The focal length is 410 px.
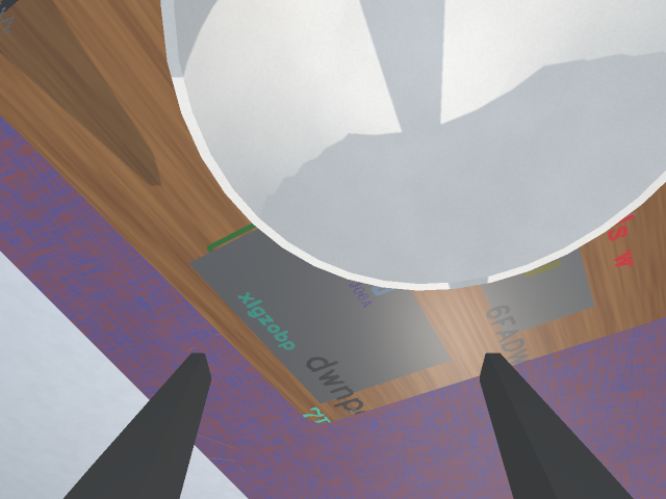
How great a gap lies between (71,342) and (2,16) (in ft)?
5.107

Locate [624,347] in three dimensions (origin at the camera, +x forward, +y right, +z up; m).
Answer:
(0.221, 0.157, -0.053)

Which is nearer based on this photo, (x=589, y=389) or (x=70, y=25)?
(x=70, y=25)

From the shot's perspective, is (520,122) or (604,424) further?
(604,424)

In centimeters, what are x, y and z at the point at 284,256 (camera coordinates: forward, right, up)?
(18.7, -2.2, -0.3)

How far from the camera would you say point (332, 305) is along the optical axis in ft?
0.667

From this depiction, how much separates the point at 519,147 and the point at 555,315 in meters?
0.102

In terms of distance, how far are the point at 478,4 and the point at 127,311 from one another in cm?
20.2

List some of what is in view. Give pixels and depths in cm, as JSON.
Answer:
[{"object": "bowl", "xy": [426, 126], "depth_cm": 14.8}]

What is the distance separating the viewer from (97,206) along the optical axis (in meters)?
0.173

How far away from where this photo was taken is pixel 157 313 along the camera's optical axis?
21.1 cm

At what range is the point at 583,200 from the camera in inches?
5.26

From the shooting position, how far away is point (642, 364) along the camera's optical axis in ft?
0.749

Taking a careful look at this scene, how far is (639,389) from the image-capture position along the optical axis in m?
0.241

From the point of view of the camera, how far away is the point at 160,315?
21.2 cm

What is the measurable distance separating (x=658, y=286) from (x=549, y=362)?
0.066 metres

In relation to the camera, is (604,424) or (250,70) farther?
(604,424)

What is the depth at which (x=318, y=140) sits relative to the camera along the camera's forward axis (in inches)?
5.72
